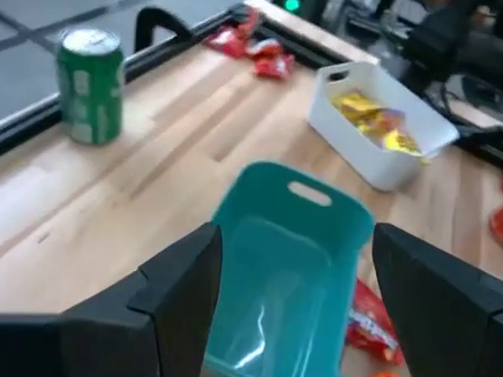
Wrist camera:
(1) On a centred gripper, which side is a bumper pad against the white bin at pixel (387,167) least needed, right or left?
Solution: left
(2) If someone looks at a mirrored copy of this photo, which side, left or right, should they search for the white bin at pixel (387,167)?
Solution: left
